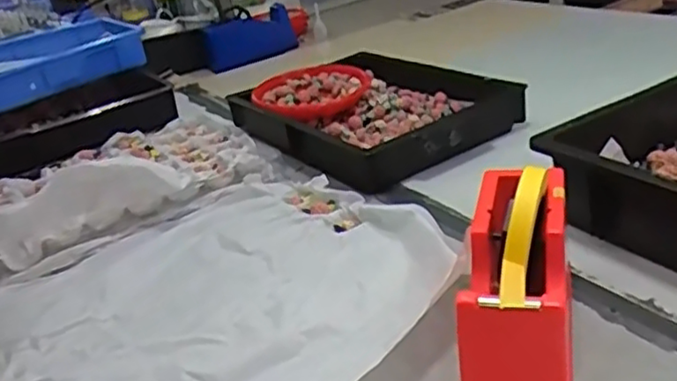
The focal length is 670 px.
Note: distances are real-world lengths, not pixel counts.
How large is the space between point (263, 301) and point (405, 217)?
161 millimetres

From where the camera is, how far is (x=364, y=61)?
1223 mm

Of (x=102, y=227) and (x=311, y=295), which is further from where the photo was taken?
(x=102, y=227)

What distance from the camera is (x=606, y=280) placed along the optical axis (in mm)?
593

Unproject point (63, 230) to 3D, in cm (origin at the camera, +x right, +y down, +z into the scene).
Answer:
(-30.4, 4.4, 74.4)

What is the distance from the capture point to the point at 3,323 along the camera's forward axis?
638 millimetres

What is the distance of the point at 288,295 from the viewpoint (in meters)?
0.60

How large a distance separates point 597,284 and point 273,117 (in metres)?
0.56

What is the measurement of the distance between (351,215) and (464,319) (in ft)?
1.03

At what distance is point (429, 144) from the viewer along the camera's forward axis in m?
0.86

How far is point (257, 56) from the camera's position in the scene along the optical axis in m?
1.64

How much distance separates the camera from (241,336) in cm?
57.5

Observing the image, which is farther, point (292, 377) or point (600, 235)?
point (600, 235)

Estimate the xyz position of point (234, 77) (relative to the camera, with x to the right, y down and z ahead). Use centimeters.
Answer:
(-23.9, -25.9, 154.3)

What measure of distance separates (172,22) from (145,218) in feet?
3.03

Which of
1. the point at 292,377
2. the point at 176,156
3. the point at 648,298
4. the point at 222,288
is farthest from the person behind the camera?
the point at 176,156

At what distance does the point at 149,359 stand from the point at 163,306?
0.09m

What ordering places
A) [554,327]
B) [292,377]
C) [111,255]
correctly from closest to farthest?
[554,327] < [292,377] < [111,255]

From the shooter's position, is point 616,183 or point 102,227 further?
point 102,227

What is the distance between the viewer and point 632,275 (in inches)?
23.57

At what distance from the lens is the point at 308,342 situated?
1.789 ft

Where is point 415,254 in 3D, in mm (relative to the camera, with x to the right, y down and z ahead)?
(70, 58, 612)

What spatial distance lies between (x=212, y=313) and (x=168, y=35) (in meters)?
1.17
